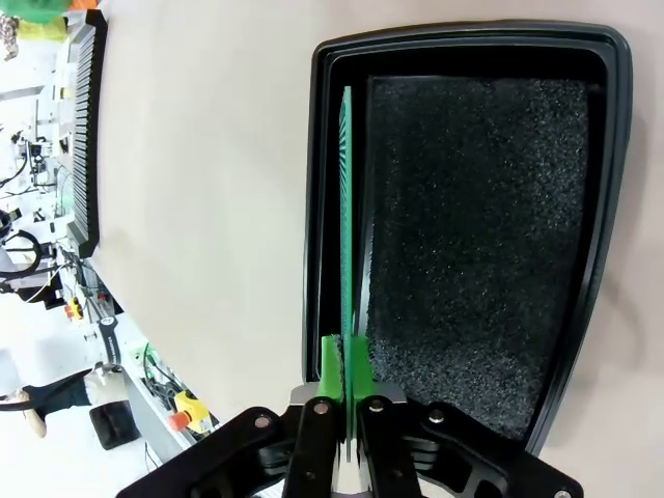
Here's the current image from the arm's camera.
the foam-lined tray at 477,229 depth (from camera) - 149 mm
pixel 605,477 depth from viewpoint - 122 mm
the foam-lined tray at 477,229 → pixel 61,103 length - 2283 mm
pixel 436,108 camera distance - 152 mm
estimated depth of pixel 352,102 - 175 mm
